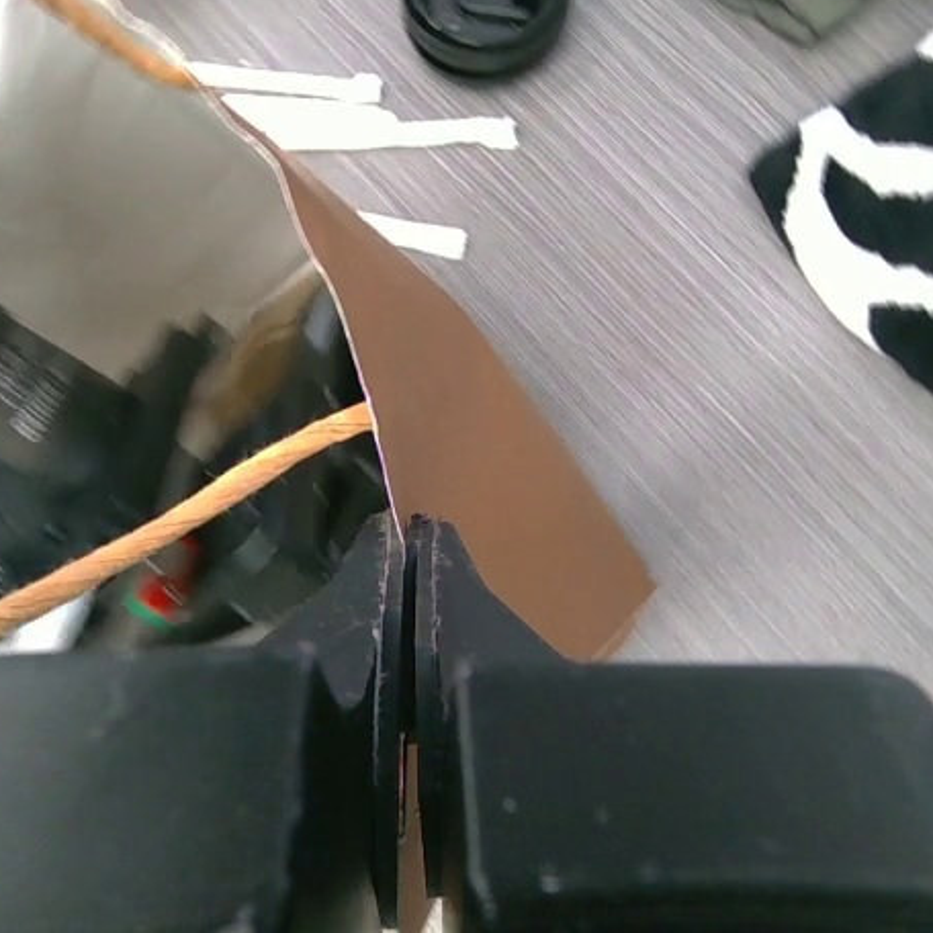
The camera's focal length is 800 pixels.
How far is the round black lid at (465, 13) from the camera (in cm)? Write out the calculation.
True size ≈ 8.1 cm
Endpoints: (406, 13), (565, 13)
Size in the image = 565 - 406 = 159 px
Depth = focal length × true size / size in the image = 800 × 8.1 / 159 = 40.8 cm
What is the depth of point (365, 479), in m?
0.19
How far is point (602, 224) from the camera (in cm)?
41.6
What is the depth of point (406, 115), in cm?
44.4
